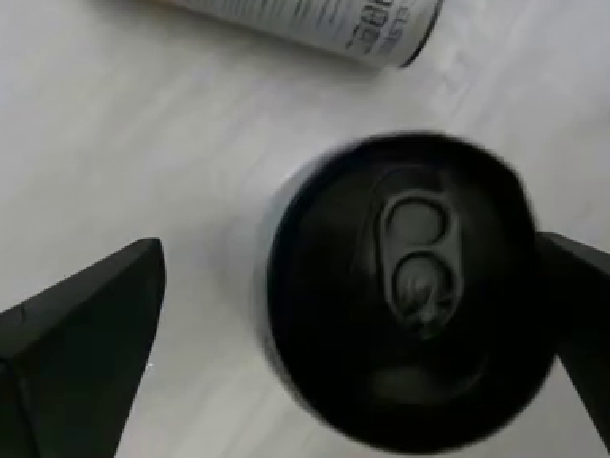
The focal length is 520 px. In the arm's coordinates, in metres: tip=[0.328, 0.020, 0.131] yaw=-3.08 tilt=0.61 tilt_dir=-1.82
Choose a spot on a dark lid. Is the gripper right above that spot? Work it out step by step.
Dark lid: at (412, 342)
Spot straight below the gripper: (341, 269)
Gap right in the image: about 0.006 m
Gap up in the image: about -0.013 m
Image right, in the arm's axes = (cos(yaw), sin(yaw)) = (cos(-3.08), sin(-3.08)) = (-0.998, -0.062)
Image up, in the arm's axes = (-sin(yaw), cos(yaw)) = (0.062, -0.998)
Move = gap right * image right + gap up * image up = 0.006 * (-0.998, -0.062) + (-0.013) * (0.062, -0.998) = (-0.007, 0.013) m
New position = tip + move = (0.328, 0.020) + (-0.007, 0.013) = (0.321, 0.033) m
Length of the move = sqrt((-0.007)^2 + 0.013^2) = 0.015 m
Lined up (within 0.02 m)? 0.015 < 0.02, so yes
